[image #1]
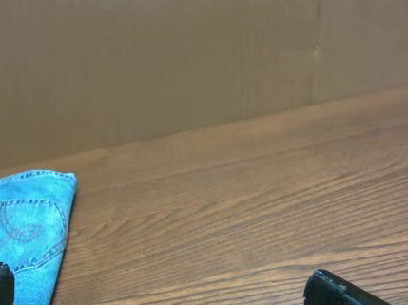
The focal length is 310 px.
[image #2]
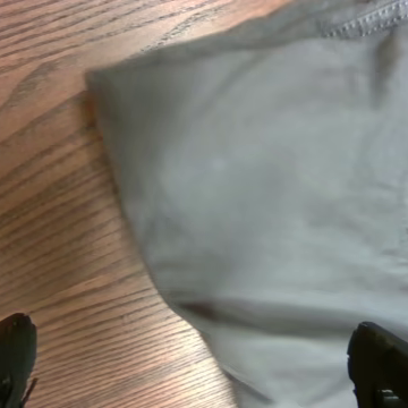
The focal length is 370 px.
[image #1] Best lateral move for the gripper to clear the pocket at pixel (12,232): right.
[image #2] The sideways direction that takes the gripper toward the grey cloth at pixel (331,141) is right.
